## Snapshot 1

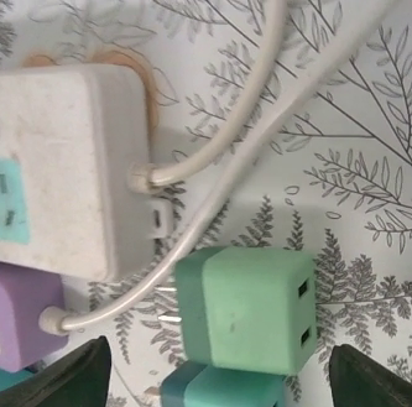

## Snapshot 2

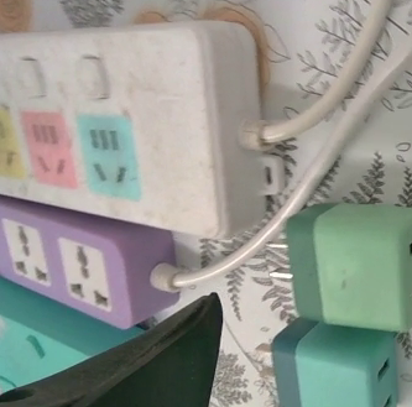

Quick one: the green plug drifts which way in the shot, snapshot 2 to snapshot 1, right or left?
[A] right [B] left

[B]

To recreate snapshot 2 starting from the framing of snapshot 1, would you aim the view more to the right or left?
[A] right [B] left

[B]

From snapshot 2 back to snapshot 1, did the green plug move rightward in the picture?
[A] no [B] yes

[A]

